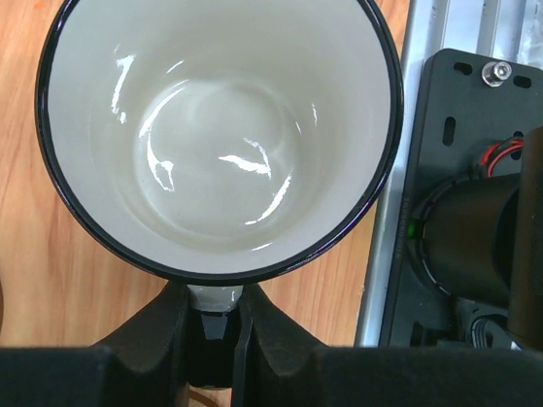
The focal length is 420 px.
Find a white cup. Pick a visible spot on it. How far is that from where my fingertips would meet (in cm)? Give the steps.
Where the fingertips would meet: pixel (219, 272), depth ≈ 14.9 cm
White cup: pixel (220, 86), depth ≈ 12.8 cm
Forward = object depth - fingertip depth = 12.8 - 14.9 = -2.1 cm
Right of the fingertips ≈ 0.1 cm
Down from the fingertips ≈ -5.9 cm
Straight-line distance = √(forward² + right² + down²) = √((-2.1)² + 0.1² + (-5.9)²) = 6.3 cm
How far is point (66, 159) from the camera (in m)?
0.10
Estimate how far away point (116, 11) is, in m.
0.11
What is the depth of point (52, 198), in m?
0.21
